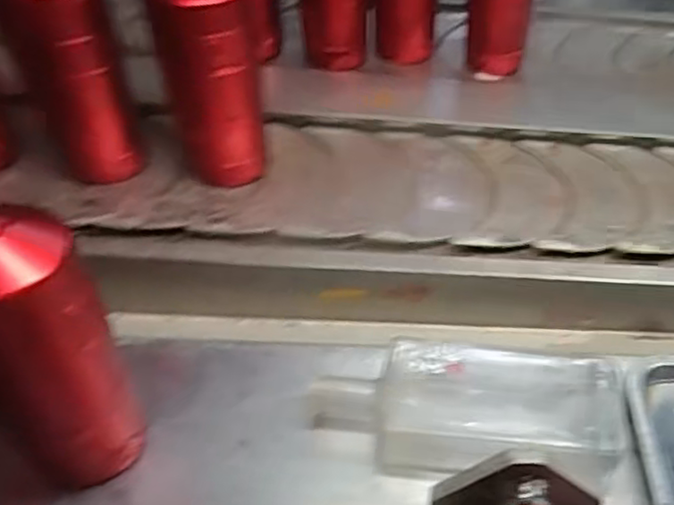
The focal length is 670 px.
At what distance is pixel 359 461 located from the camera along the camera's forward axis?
1.561ft

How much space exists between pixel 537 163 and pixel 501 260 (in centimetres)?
16.2

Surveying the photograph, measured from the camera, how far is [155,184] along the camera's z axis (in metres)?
0.703

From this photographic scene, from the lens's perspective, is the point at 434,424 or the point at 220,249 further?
the point at 220,249

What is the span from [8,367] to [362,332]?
0.901 ft

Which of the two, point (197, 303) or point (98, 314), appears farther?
point (197, 303)

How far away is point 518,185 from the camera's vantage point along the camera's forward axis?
0.670 meters

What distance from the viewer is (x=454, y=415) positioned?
1.467 feet

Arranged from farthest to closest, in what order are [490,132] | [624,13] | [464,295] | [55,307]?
[624,13], [490,132], [464,295], [55,307]

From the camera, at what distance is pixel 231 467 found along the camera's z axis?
0.482 metres

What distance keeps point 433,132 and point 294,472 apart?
420 mm

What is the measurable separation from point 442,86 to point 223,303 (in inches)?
14.31

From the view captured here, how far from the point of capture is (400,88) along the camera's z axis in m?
0.864

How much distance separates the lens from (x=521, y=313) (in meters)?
0.582

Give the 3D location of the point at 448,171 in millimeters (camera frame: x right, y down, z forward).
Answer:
(119, -84, 700)

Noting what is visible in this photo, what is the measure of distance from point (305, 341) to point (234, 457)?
0.445ft

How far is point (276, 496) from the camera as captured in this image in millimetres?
463

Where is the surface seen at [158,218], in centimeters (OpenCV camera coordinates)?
(-15.3, -2.7, 65.3)

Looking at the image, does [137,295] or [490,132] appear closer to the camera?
[137,295]

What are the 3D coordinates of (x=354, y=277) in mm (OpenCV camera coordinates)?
(18, 23, 587)

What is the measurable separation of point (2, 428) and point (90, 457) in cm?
5.4

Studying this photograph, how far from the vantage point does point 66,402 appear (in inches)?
17.28

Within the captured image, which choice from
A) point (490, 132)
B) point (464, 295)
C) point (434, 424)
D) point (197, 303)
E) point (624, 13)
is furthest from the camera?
point (624, 13)
